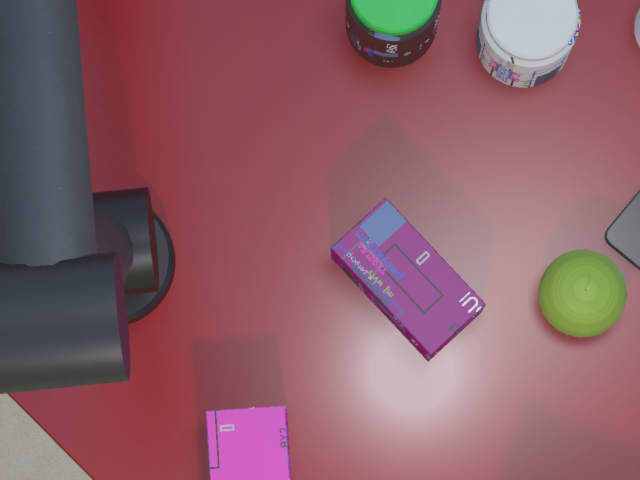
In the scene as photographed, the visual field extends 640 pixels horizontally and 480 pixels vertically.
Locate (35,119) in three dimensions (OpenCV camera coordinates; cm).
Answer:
(-19.3, -8.2, 174.0)

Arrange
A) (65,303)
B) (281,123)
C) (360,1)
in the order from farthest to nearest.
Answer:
1. (281,123)
2. (360,1)
3. (65,303)

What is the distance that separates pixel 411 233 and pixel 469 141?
0.131 meters

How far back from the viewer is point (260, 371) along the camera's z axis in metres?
2.231

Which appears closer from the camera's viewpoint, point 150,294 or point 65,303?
point 65,303

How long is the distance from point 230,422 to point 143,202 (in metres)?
0.207

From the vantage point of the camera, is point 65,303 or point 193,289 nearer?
point 65,303

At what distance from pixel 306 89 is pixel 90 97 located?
191 millimetres

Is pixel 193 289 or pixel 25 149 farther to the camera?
pixel 193 289

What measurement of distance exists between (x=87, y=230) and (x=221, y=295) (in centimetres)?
52.5

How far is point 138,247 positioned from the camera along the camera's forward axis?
206.9 centimetres

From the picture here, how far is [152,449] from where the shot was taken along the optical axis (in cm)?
222.4

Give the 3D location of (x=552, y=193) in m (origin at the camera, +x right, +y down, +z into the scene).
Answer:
(0.204, -0.041, 2.247)

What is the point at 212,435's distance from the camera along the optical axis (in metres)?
2.146

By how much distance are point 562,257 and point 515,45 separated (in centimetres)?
19.0

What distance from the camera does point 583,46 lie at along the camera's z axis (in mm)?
2262

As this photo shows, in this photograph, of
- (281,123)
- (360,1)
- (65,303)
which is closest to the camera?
(65,303)

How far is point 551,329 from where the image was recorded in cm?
223.3

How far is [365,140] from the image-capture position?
225.4cm

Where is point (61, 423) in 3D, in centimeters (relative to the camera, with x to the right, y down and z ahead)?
(-22.5, 16.0, 222.7)

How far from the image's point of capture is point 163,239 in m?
2.210

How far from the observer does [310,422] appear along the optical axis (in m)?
2.225

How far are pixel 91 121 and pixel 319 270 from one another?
24.1 cm
